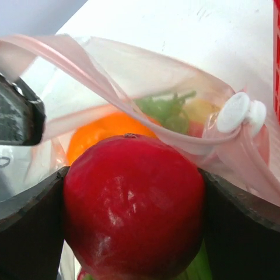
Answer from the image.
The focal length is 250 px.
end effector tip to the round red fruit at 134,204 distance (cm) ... 5.6
